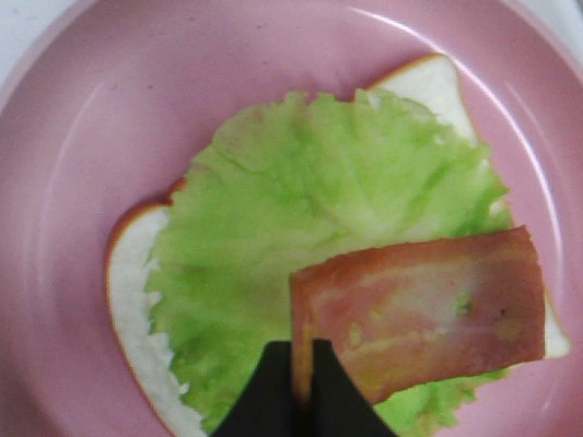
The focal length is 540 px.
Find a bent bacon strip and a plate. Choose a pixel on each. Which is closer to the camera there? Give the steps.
Bent bacon strip: at (414, 314), depth ≈ 14.8 cm
Plate: at (105, 120), depth ≈ 16.9 cm
Depths: 14.8 < 16.9
Closer: bent bacon strip
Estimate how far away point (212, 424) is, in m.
0.16
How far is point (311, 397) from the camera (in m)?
0.09
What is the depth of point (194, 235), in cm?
15.4
